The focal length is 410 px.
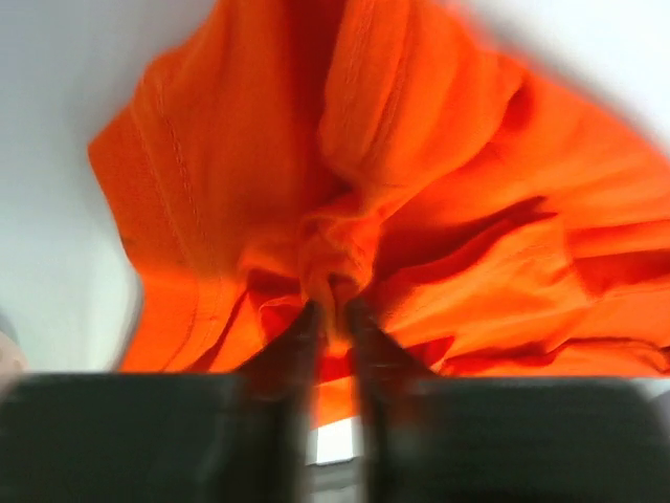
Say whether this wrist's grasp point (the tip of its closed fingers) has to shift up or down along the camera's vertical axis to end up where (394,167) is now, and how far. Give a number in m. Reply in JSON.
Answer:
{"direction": "up", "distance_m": 0.040}

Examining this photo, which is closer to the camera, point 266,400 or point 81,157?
point 266,400

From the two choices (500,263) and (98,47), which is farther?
(500,263)

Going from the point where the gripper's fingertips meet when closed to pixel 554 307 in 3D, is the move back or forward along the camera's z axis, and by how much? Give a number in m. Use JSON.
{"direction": "forward", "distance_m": 0.046}

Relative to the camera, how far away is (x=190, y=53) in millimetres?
85

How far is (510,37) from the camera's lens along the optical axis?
0.370 ft

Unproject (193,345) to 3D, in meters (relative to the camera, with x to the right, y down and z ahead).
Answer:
(-0.063, 0.039, 0.177)

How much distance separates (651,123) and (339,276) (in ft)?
0.443

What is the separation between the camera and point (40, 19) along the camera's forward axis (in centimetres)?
8.2

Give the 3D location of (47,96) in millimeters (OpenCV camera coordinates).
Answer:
(-67, -36, 93)

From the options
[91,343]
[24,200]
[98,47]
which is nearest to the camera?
[98,47]

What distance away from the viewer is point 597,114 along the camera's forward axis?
13.4 cm

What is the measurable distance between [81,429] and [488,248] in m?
0.154

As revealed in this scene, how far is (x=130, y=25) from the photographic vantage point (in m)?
0.087

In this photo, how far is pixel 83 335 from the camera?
0.536 ft

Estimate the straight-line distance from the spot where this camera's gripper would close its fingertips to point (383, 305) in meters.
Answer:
0.032

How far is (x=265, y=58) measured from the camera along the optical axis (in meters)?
0.087

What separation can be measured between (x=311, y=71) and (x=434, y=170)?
4.0 cm

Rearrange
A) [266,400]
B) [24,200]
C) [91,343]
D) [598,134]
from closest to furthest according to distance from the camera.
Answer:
1. [266,400]
2. [24,200]
3. [598,134]
4. [91,343]

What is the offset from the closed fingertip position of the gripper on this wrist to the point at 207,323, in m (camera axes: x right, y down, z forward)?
(-0.051, 0.010, 0.016)

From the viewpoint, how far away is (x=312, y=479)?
1.627 ft

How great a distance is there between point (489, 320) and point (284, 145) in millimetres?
142

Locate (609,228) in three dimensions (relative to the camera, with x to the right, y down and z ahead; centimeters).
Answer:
(12.7, -1.2, 19.0)

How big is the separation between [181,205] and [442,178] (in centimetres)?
8.2

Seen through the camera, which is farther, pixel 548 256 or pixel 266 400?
pixel 548 256

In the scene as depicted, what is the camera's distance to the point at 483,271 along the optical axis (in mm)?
169

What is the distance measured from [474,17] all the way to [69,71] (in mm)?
99
